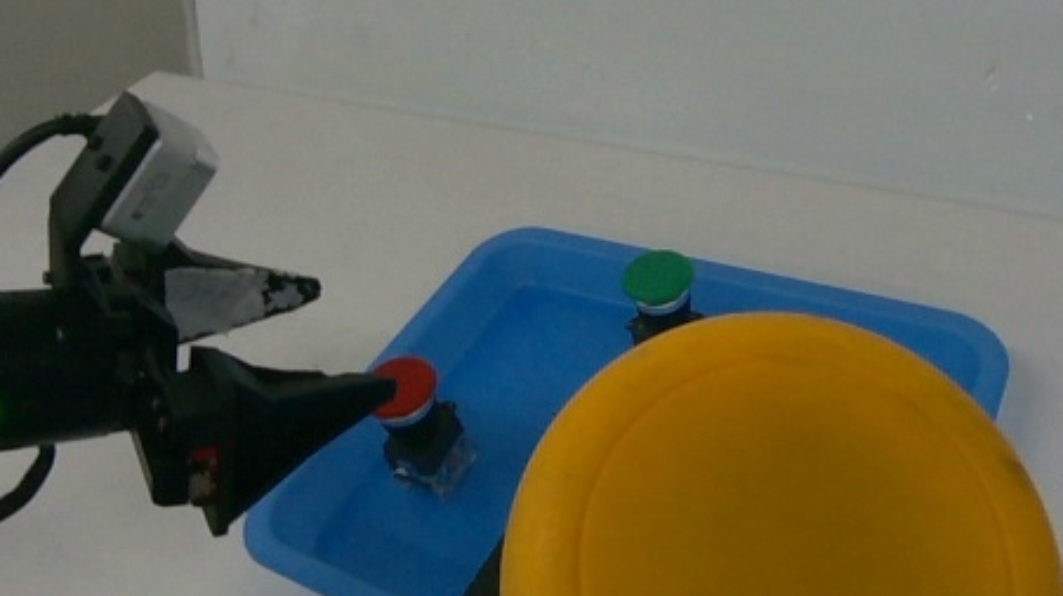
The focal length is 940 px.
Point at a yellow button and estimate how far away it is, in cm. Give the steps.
Position in the image: (786, 590)
Endpoints: (503, 563), (1059, 563)
Apparent size = 1059 - 503 = 556 px
Physical size ≈ 3.9 cm
Distance from the camera = focal length * physical size / apparent size = 940 * 3.9 / 556 = 6.6 cm
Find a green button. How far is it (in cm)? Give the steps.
Position in the image: (658, 276)
Endpoints: (623, 279), (691, 279)
Apparent size = 691 - 623 = 68 px
Physical size ≈ 3.6 cm
Distance from the camera = focal length * physical size / apparent size = 940 * 3.6 / 68 = 49.8 cm
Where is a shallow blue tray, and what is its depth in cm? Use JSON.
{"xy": [522, 323], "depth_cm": 58.9}
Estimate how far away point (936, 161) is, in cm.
62.2
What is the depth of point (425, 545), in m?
0.471
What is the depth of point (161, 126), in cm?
30.5
